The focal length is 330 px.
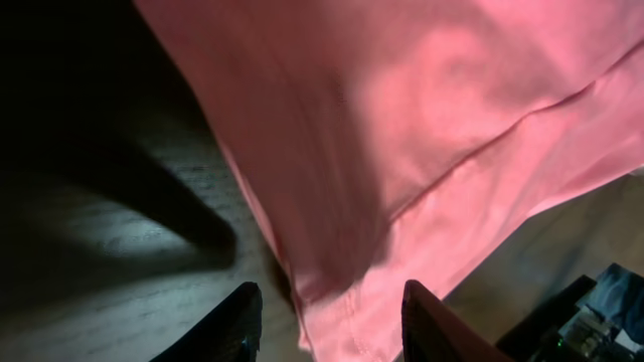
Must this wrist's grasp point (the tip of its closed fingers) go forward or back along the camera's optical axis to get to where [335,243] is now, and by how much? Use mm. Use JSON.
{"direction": "forward", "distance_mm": 24}

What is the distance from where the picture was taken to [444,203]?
144 mm

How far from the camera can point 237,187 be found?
9.0 centimetres

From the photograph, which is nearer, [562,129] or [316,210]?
[316,210]

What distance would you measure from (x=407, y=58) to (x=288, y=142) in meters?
0.046

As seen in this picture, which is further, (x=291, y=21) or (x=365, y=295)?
(x=365, y=295)

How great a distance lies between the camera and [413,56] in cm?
10.2

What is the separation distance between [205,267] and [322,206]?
0.040m

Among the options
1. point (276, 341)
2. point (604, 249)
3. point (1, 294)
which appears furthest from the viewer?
point (604, 249)

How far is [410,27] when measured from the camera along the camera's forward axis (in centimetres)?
9.6

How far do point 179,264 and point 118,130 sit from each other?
41 millimetres

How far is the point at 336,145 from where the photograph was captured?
0.101m

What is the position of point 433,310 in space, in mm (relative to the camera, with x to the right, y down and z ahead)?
(24, 29, 73)

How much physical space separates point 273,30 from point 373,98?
38mm

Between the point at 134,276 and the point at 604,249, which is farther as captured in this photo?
the point at 604,249

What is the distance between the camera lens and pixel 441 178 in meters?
0.138

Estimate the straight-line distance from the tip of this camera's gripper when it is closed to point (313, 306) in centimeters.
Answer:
3.6

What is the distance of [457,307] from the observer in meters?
0.241

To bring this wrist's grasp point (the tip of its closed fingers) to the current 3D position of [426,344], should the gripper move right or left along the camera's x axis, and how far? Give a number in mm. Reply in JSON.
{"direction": "right", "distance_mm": 24}

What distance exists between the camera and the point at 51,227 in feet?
0.225

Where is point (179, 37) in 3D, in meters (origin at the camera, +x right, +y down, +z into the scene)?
(-0.030, -0.029, 0.066)

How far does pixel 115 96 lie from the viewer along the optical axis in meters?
0.065

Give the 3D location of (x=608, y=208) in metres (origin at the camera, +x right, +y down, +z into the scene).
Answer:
(0.357, 0.034, 0.407)

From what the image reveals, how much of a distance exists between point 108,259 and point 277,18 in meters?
0.070

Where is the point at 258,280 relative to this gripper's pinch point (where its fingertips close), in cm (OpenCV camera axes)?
(-2.1, 0.0, 1.5)

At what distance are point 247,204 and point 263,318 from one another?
51 mm

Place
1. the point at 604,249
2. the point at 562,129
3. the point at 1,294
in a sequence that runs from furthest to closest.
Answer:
the point at 604,249, the point at 562,129, the point at 1,294
